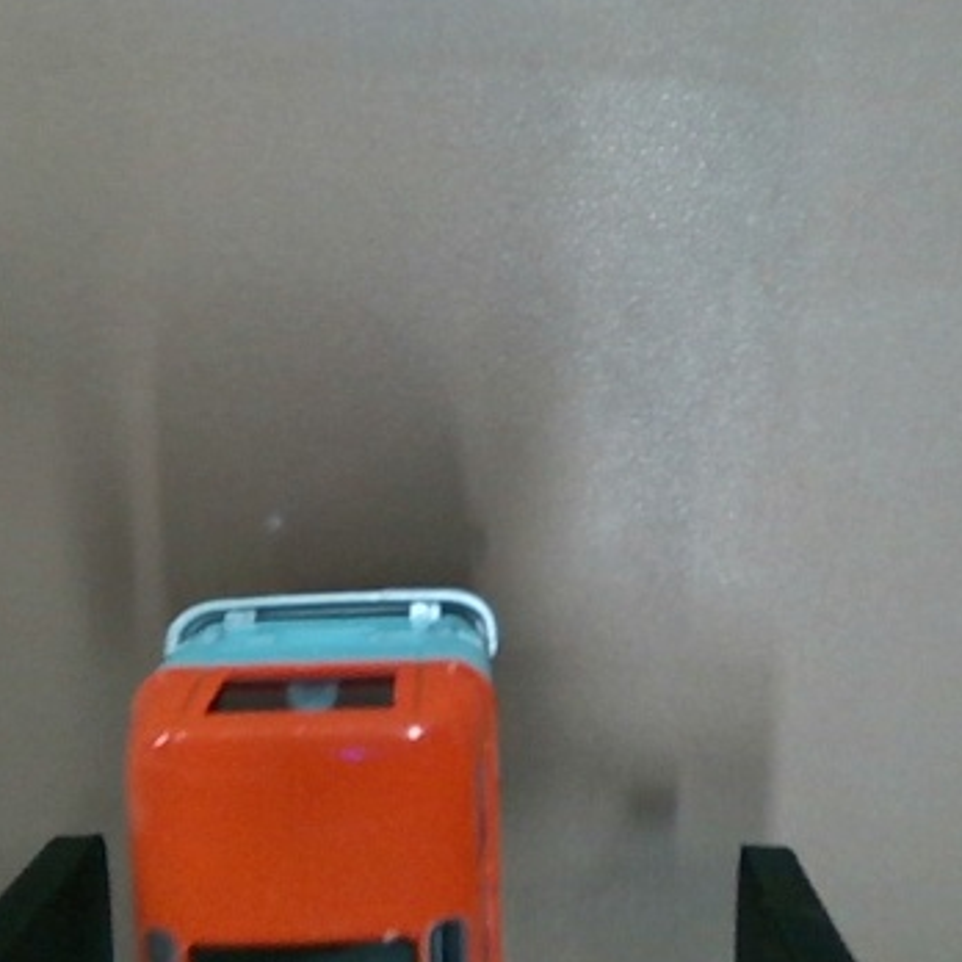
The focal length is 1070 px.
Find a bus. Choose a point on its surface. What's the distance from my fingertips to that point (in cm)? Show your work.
Where the fingertips would meet: at (434, 872), depth ≈ 16.4 cm
Bus: at (316, 852), depth ≈ 12.5 cm
Forward = object depth - fingertip depth = 12.5 - 16.4 = -3.9 cm
Right of the fingertips ≈ -1.1 cm
Down from the fingertips ≈ -1.6 cm
Straight-line distance = √(forward² + right² + down²) = √((-3.9)² + (-1.1)² + (-1.6)²) = 4.4 cm
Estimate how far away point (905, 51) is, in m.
0.174
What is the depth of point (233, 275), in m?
0.172
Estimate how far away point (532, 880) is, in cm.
18.5
